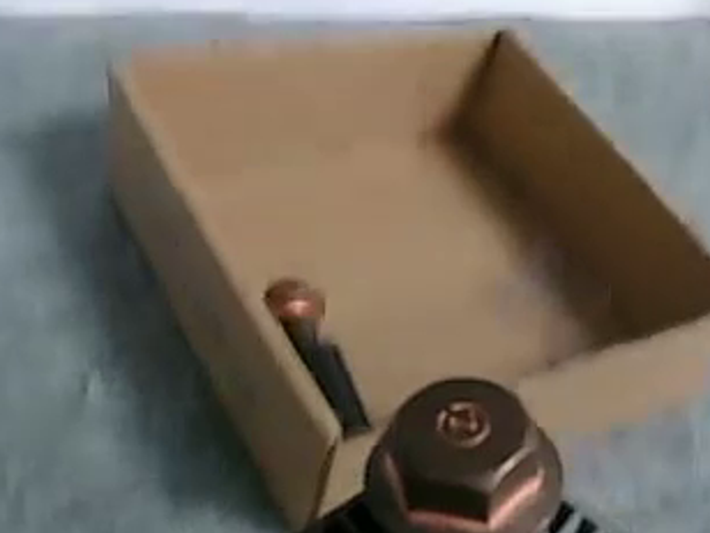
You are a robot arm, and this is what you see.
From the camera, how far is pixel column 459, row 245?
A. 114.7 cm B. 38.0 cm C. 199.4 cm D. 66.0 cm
B.
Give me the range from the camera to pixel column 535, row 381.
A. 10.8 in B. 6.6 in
A.
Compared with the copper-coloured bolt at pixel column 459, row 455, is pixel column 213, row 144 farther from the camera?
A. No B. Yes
B.
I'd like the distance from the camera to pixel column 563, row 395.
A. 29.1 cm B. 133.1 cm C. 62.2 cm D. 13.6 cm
A.
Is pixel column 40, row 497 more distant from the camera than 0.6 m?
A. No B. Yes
A.
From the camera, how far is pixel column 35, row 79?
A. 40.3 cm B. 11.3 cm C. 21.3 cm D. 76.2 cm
A.
